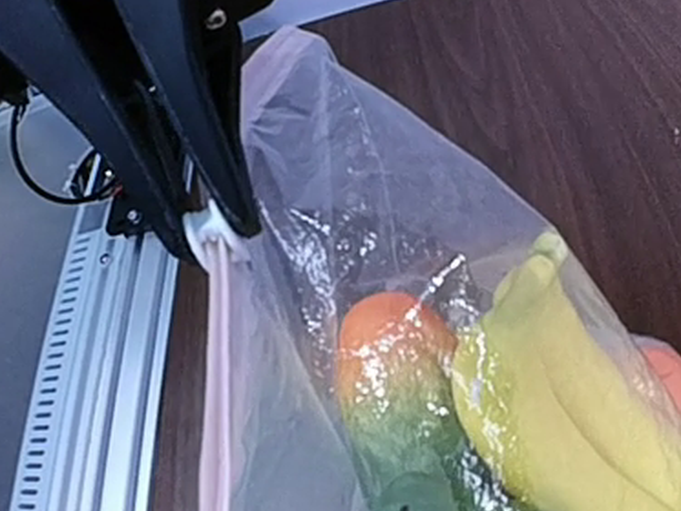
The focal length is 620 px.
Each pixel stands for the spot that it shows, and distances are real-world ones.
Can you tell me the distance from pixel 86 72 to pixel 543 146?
0.396 meters

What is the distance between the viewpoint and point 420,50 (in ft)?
1.835

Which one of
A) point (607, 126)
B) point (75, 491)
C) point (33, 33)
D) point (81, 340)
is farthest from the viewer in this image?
point (81, 340)

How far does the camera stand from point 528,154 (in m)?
0.452

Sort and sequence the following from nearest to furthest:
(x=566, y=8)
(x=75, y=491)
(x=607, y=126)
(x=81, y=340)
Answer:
(x=75, y=491)
(x=607, y=126)
(x=81, y=340)
(x=566, y=8)

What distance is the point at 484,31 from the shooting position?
0.547 metres

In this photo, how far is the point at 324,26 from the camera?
2.068ft

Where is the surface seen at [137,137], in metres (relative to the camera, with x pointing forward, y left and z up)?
(0.125, 0.043, 0.025)

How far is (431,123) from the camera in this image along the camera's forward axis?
0.500 meters

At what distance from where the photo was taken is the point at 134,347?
1.518 feet

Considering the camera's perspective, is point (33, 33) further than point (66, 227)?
No

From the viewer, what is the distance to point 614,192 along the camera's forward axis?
0.411 m

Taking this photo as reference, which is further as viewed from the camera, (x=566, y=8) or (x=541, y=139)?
(x=566, y=8)

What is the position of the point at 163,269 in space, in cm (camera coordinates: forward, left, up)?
(50.0, 14.6, -1.2)

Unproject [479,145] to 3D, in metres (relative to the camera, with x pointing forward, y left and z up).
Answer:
(0.472, -0.109, 0.085)

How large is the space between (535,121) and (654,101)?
10.1 centimetres

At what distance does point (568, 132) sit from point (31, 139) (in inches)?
24.02

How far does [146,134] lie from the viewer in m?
0.133

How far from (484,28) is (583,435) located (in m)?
0.442

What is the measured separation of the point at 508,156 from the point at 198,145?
373mm

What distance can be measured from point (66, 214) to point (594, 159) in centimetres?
49.1

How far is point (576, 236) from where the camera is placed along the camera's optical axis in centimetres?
40.3

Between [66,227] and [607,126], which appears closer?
[607,126]
